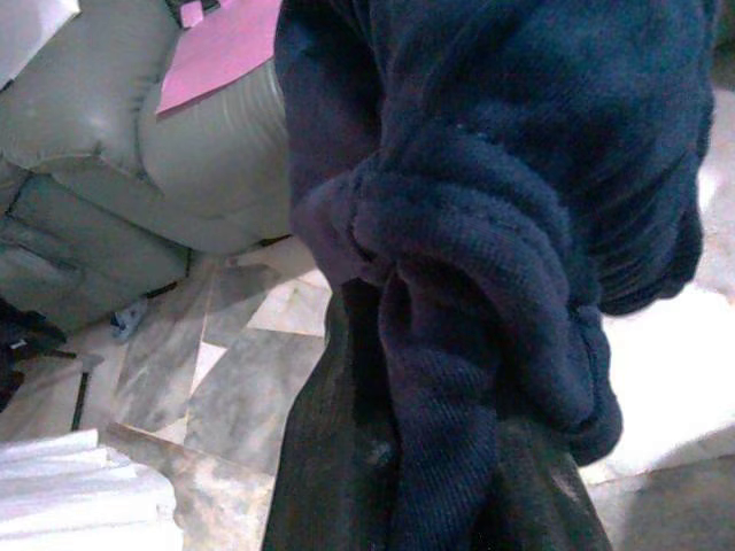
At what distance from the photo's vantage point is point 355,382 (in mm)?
61

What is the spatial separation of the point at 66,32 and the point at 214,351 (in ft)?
2.417

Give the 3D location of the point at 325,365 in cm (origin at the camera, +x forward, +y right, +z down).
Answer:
(6.8, -0.7, 1.3)

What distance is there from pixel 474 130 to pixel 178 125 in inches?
34.24

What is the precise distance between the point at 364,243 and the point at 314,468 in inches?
1.14

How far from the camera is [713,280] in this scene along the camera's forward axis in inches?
28.25

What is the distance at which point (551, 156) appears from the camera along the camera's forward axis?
2.37 inches

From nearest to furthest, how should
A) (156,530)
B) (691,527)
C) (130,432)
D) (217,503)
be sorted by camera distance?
(691,527)
(156,530)
(217,503)
(130,432)

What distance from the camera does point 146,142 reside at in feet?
2.738

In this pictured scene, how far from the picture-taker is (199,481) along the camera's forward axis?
0.993 m

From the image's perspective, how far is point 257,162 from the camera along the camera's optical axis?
831mm

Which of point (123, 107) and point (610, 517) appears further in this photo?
point (123, 107)

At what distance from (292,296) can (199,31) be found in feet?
1.993

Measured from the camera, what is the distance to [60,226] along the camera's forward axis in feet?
3.205

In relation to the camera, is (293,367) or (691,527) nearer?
(691,527)

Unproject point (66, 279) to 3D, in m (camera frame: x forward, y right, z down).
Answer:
(1.079, -0.709, 0.009)

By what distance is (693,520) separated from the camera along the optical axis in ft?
2.017

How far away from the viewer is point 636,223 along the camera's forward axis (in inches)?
2.94

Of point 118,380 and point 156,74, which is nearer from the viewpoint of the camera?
point 156,74

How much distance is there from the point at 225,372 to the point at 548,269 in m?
1.114

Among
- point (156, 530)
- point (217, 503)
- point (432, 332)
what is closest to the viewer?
point (432, 332)

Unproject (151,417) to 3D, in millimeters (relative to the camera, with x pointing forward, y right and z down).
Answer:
(1136, -538, 346)
